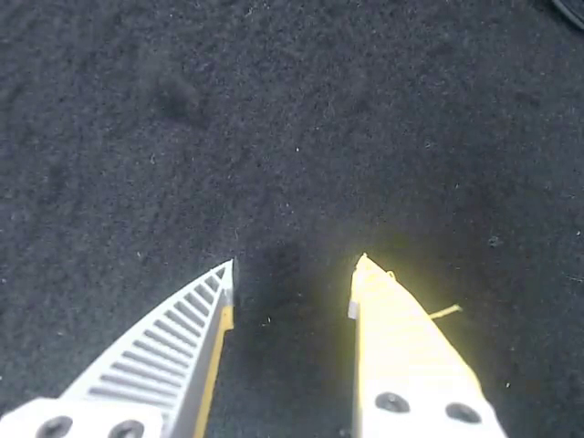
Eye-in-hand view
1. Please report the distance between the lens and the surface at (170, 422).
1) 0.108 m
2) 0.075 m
2
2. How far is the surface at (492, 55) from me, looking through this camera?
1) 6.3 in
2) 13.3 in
1
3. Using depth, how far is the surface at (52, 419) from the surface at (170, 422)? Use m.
0.020 m
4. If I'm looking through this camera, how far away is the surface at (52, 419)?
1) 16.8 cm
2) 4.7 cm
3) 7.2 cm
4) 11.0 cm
3
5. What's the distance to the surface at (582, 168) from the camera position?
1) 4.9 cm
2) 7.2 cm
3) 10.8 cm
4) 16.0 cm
4
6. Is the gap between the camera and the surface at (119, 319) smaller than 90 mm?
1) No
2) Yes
1
